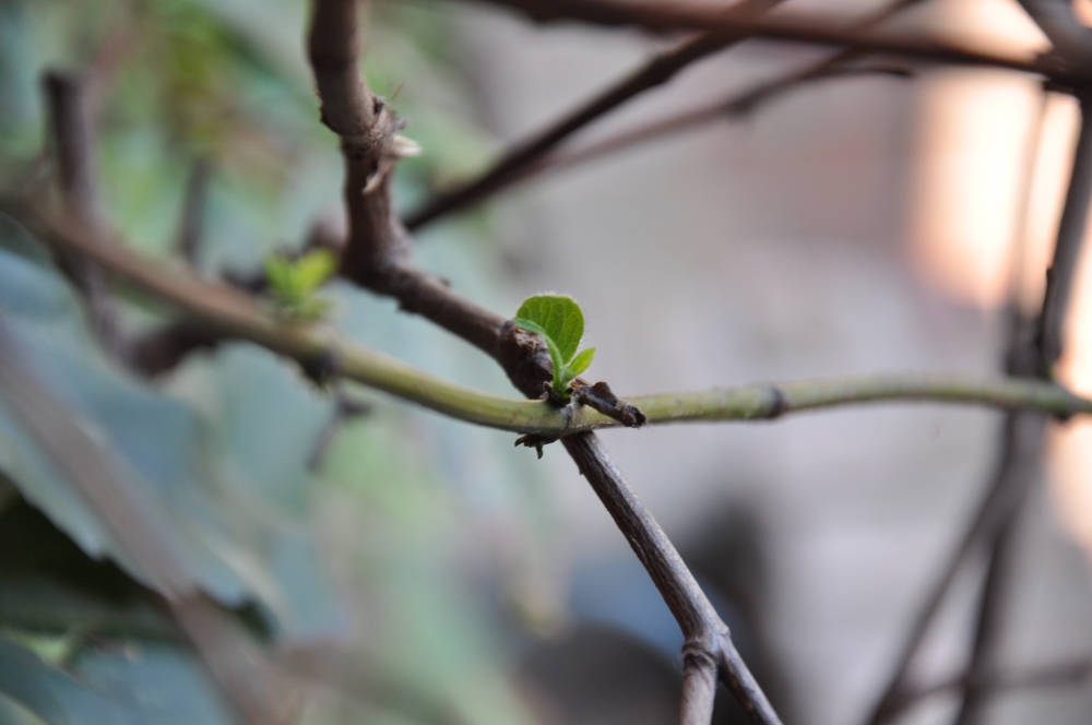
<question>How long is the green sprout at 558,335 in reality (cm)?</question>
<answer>1.4</answer>
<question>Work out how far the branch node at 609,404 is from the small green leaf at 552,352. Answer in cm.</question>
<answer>1.0</answer>
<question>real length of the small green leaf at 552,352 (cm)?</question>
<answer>1.2</answer>
